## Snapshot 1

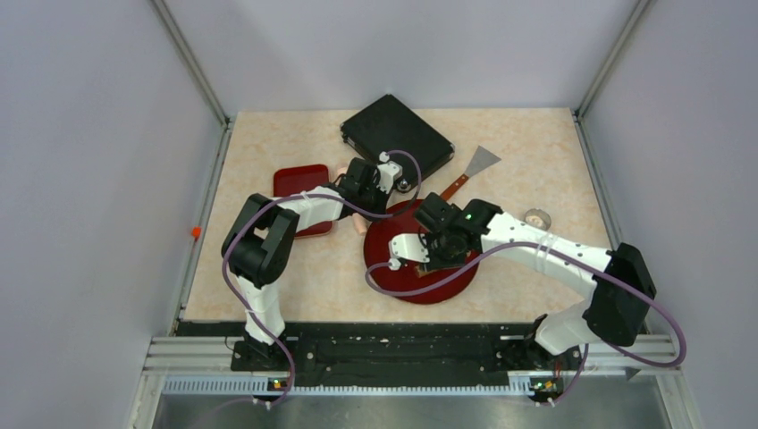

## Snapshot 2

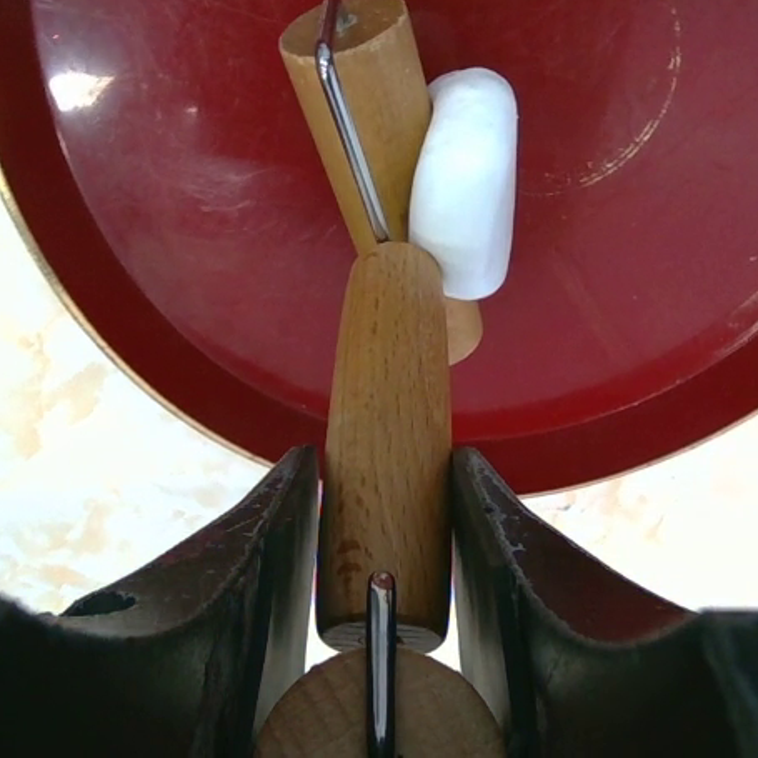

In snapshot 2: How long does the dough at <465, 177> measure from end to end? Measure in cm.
~5.5 cm
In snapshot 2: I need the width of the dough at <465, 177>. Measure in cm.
~2.4 cm
